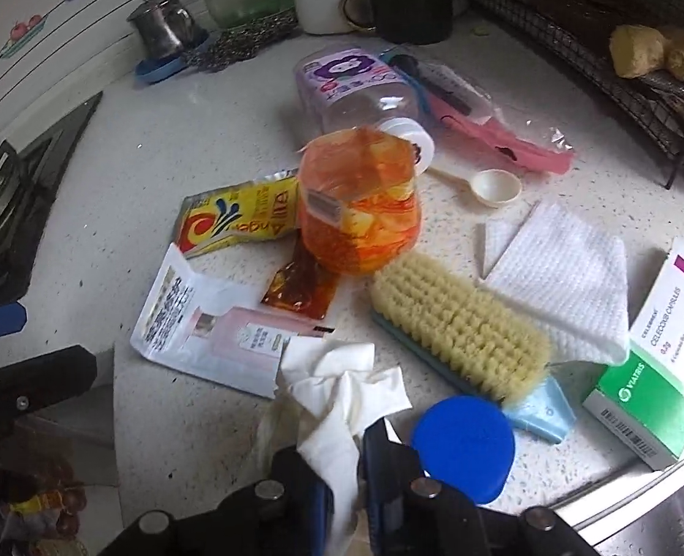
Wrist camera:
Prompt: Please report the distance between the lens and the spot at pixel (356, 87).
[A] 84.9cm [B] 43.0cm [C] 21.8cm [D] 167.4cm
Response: C

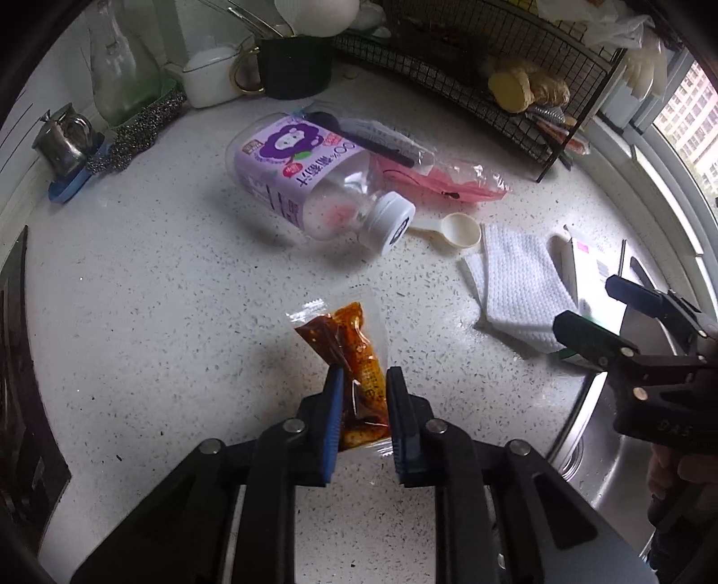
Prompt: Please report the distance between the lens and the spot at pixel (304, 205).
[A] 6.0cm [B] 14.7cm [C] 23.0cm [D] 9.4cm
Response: B

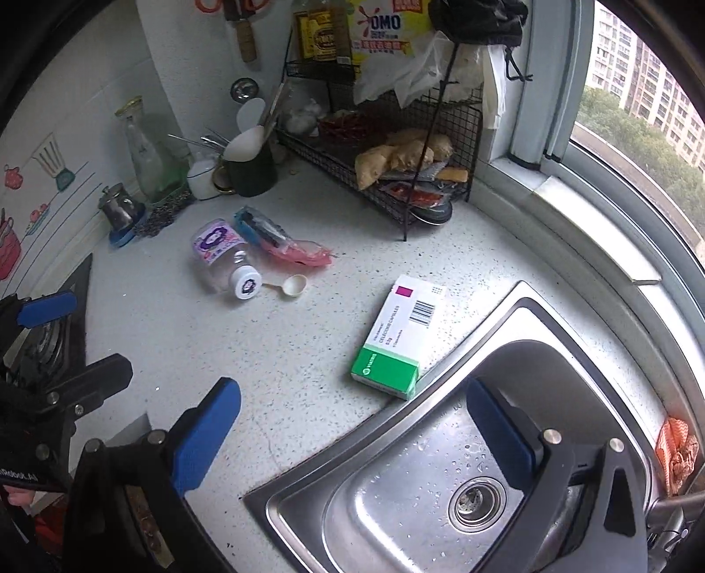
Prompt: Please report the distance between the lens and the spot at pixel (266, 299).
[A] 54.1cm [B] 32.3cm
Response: B

